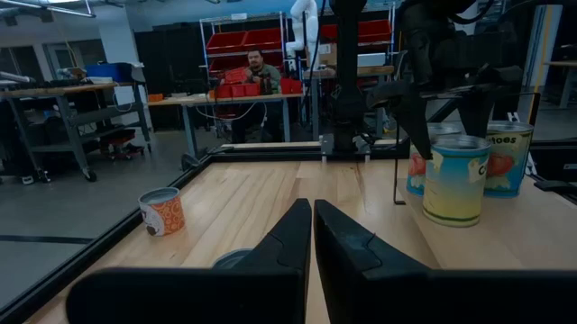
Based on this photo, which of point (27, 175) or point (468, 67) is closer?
point (468, 67)

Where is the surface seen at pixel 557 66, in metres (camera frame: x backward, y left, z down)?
(-3.941, -3.637, -1.356)

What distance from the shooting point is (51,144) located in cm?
368.7

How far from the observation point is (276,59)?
12.030ft

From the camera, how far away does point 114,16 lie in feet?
15.24

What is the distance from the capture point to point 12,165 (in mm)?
3705

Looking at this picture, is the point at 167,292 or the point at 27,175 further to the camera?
the point at 27,175

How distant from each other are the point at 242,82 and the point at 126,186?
1.79 meters

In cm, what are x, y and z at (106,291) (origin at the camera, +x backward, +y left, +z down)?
(-3.5, 2.2, 1.5)

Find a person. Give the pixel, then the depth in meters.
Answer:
(258, 67), 3.120 meters

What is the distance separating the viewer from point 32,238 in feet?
7.73

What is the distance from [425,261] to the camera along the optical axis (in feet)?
1.20

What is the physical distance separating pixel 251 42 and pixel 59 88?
2.25m

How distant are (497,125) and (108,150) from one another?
4.84 m

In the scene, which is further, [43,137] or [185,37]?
[185,37]

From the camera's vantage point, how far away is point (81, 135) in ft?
12.26

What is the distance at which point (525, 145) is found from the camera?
1.289 ft

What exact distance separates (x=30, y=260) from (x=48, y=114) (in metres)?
2.36
